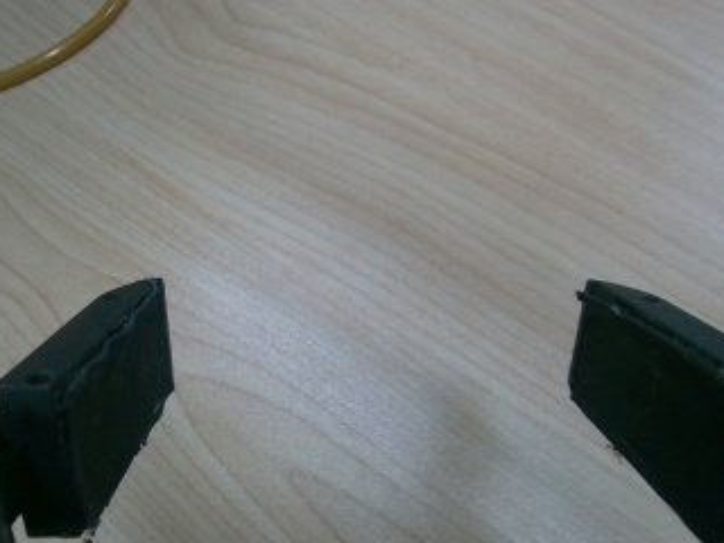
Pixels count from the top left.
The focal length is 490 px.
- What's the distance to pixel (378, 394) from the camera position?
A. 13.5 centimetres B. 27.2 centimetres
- A.
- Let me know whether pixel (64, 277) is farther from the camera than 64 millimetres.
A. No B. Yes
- B.
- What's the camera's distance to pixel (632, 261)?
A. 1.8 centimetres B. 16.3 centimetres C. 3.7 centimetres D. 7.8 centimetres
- B.
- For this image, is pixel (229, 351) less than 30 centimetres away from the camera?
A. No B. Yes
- B.
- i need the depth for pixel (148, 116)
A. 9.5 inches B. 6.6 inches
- B.
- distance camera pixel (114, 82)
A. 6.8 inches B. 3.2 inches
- A.
